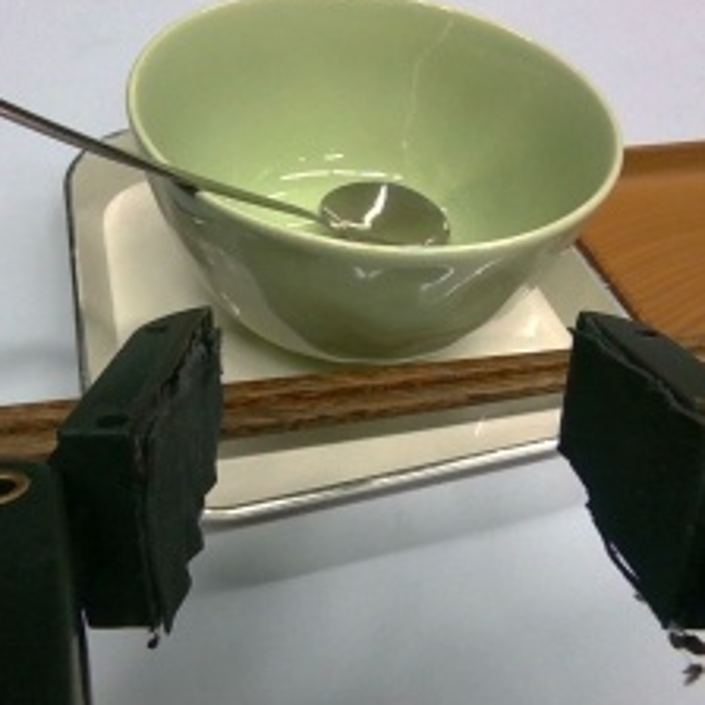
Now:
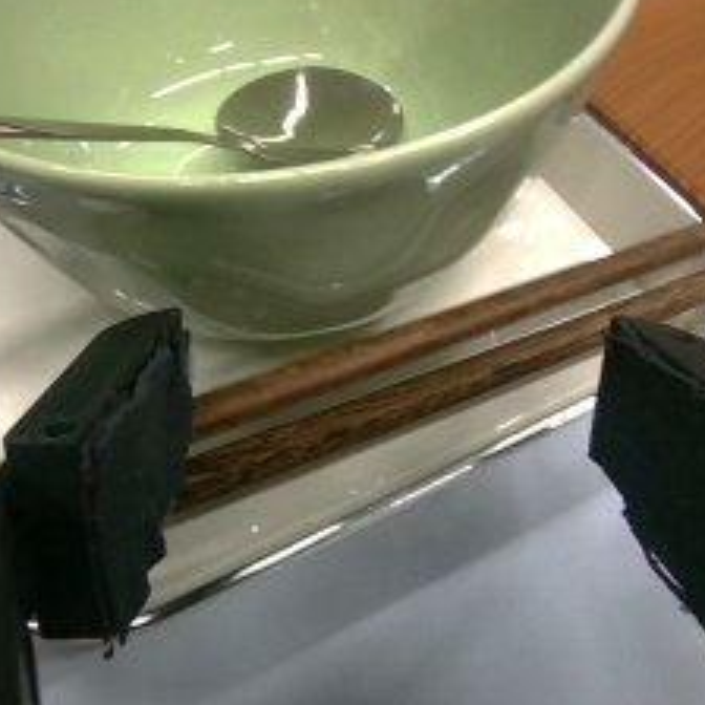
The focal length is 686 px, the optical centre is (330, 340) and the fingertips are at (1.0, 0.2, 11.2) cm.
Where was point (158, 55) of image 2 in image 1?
[288, 151]
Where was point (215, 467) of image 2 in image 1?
[276, 416]
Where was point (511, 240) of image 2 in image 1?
[510, 327]
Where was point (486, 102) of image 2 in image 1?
[509, 232]
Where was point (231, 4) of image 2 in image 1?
[345, 129]
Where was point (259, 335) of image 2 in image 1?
[326, 355]
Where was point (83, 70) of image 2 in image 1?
[238, 150]
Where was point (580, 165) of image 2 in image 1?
[569, 289]
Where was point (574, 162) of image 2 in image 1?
[565, 285]
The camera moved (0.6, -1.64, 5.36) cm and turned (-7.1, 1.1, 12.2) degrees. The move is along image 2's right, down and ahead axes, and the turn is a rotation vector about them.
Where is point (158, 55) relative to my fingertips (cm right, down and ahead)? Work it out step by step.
In image 1: (288, 151)
Lens distortion: small
Corrected for the turn = (288, 151) rotated by (7.1, -1.1, -12.2) degrees = (223, 71)
Parallax in x = 223 - 158 = 65 px
Pixels from centre = 223 - 330 = -107 px
Depth = (focal length * move right - pixels from centre * move ahead) / parallax = (686 * 0.6 - (-107) * 5.36) / 65 = (411.6 - (-573.52)) / 65 = 985.12 / 65 = 15.2 cm
Right of the camera = (x - centre x) * depth / focal length = (158 - 330) * 15.2 / 686 = -3.8 cm
Down from the camera = (y - centre y) * depth / focal length = (55 - 340) * 15.2 / 686 = -6.3 cm
From the fingertips = (right, down, depth) - fingertips = (-3.8, -6.3, 15.2) - (1.0, 0.2, 11.2) = (-4.8, -6.5, 4.0) cm
Between the fingers? no
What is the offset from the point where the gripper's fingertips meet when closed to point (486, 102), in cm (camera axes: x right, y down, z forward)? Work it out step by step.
In image 1: (509, 232)
Lens distortion: small
Corrected for the turn = (509, 232) rotated by (7.1, -1.1, -12.2) degrees = (464, 109)
Parallax in x = 464 - 486 = -22 px
Pixels from centre = 464 - 330 = 134 px
Depth = (focal length * move right - pixels from centre * move ahead) / parallax = (686 * 0.6 - 134 * 5.36) / (-22) = (411.6 - 718.24) / (-22) = -306.64 / (-22) = 13.9 cm
Right of the camera = (x - centre x) * depth / focal length = (486 - 330) * 13.9 / 686 = 3.2 cm
Down from the camera = (y - centre y) * depth / focal length = (102 - 340) * 13.9 / 686 = -4.8 cm
From the fingertips = (right, down, depth) - fingertips = (3.2, -4.8, 13.9) - (1.0, 0.2, 11.2) = (2.2, -5.0, 2.7) cm
Between the fingers? no
